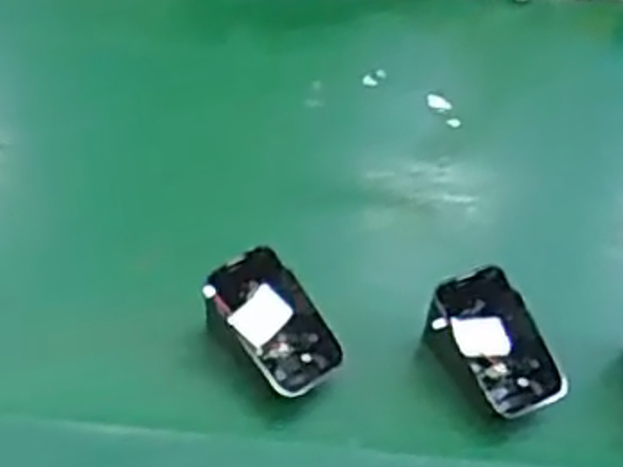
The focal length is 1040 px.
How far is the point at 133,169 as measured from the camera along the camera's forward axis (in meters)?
0.778

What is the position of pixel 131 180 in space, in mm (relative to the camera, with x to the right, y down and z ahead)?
(-136, -40, 779)

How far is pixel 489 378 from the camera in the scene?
1.661 feet

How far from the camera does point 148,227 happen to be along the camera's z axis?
31.20 inches

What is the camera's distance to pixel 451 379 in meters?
0.510

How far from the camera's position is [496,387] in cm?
51.4

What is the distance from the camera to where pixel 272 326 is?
1.645 ft

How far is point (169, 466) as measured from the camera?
1.495 ft

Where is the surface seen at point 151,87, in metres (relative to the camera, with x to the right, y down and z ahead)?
(-0.119, -0.109, 0.768)

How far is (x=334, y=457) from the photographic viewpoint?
0.468 meters

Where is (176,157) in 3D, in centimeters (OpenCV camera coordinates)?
(-10.3, -5.8, 78.9)

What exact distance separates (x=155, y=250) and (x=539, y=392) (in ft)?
1.214

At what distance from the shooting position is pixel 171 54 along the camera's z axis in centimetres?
76.6
